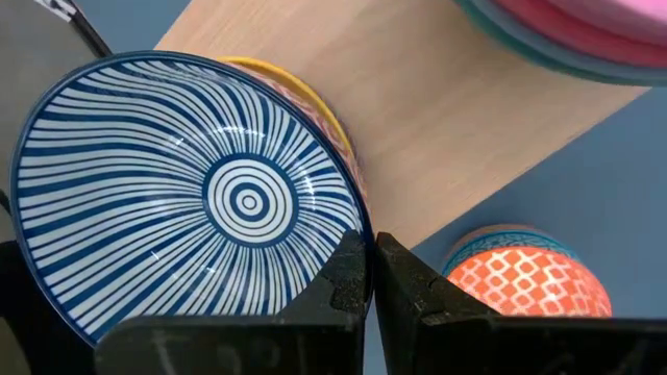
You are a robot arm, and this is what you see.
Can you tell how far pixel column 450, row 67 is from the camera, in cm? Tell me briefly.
Roughly 16.1 cm.
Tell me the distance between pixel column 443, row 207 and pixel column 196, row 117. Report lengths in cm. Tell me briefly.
Close to 12.5 cm.
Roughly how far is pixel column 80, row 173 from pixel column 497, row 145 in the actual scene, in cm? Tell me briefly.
I'd say 18.7 cm.
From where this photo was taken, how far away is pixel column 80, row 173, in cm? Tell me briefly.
I'd estimate 13.9 cm.
